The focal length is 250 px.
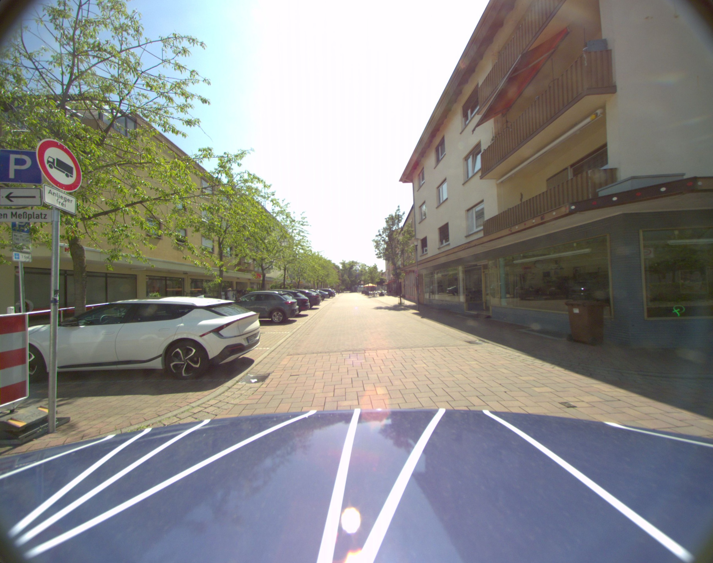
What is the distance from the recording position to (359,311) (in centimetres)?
1762

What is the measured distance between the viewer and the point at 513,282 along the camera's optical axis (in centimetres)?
1125

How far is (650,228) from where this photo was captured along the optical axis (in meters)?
5.77

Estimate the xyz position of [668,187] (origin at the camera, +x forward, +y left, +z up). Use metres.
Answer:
(4.63, -5.74, 1.80)

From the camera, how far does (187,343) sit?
4592 mm

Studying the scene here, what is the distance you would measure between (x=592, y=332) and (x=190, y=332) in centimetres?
884

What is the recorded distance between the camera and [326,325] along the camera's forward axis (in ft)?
39.6

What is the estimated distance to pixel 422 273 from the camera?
20976 mm

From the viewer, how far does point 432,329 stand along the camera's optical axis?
1008cm

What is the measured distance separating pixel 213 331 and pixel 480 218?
41.6ft

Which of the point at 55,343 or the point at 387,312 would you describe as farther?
the point at 387,312

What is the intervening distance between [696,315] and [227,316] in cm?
1155

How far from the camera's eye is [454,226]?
14.7 metres

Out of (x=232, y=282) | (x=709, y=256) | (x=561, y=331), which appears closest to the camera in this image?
(x=561, y=331)

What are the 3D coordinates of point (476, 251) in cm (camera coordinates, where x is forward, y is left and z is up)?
(1121, -530, 146)

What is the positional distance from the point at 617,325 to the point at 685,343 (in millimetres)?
1299

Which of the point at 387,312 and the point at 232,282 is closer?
the point at 387,312

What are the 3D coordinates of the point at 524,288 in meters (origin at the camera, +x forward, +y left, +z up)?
(13.54, -9.02, -0.24)

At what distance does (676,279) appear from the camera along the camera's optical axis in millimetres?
9054

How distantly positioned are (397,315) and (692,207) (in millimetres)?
11352

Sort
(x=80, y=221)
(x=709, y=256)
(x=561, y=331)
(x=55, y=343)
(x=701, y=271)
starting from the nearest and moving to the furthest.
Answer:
(x=55, y=343), (x=80, y=221), (x=561, y=331), (x=701, y=271), (x=709, y=256)

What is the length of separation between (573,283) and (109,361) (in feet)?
58.3

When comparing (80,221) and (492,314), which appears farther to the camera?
(492,314)
